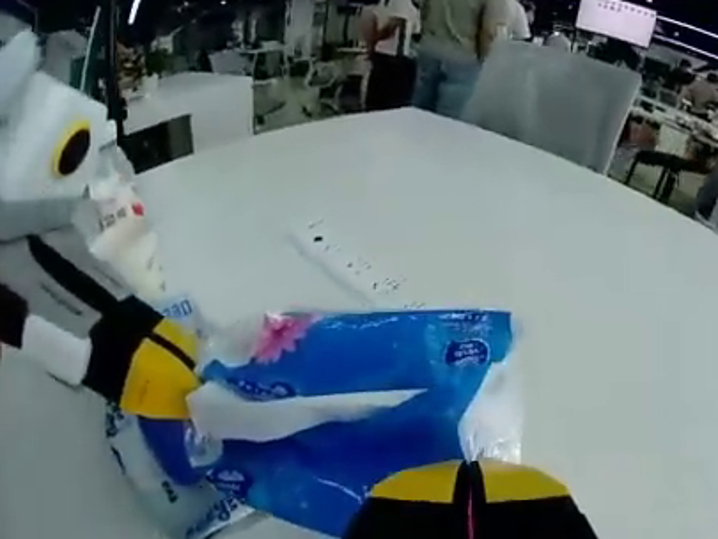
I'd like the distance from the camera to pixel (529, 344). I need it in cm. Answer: The depth is 29.8 centimetres.
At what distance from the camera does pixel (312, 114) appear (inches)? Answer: The camera is 161.1 inches from pixel (312, 114).
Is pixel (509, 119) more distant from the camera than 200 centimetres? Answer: No.
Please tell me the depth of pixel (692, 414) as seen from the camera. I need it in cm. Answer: About 20.9 centimetres.
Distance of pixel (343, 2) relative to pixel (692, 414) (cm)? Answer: Roughly 571.0 centimetres.
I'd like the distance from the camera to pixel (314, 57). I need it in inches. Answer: Estimated at 179.7 inches.
